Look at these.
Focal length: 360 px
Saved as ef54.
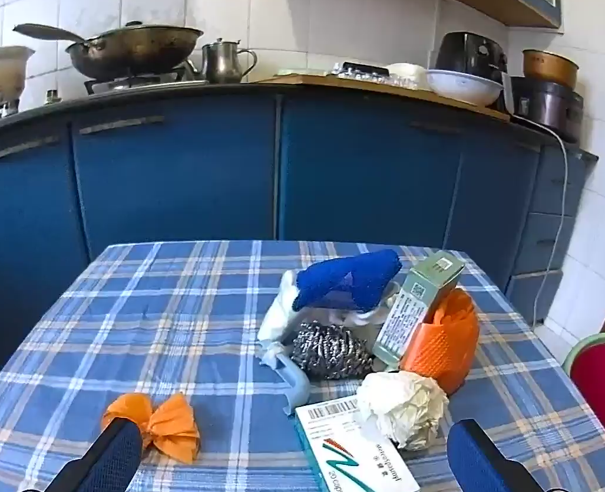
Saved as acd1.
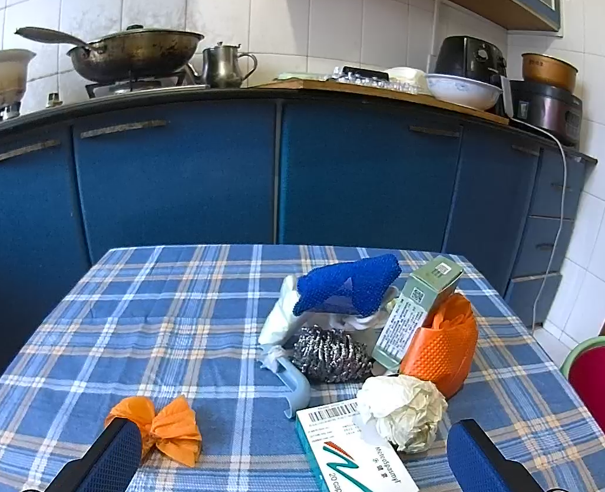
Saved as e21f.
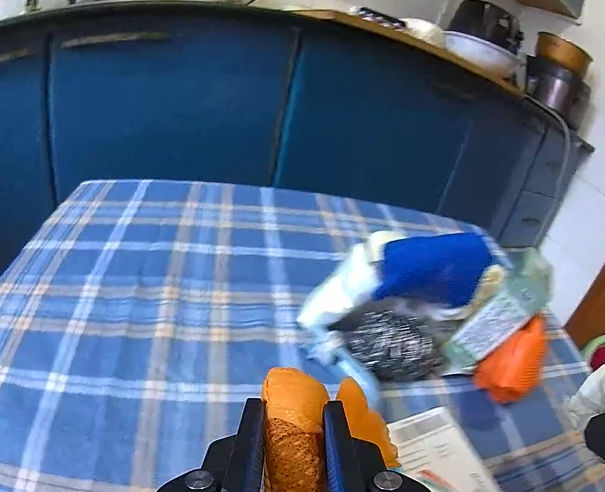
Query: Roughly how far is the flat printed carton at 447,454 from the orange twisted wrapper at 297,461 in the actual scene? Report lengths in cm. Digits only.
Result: 12
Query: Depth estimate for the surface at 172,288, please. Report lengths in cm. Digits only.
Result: 27
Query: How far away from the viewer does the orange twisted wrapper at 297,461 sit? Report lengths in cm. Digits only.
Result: 9
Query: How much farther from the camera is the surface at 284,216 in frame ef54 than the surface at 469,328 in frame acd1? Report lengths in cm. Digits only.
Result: 47
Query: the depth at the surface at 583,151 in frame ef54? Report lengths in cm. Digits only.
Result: 101
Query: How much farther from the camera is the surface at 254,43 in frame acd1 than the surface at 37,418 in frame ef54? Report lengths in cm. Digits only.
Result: 83
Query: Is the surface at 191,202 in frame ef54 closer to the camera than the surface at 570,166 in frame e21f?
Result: yes
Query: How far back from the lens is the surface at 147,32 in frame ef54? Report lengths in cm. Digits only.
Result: 63
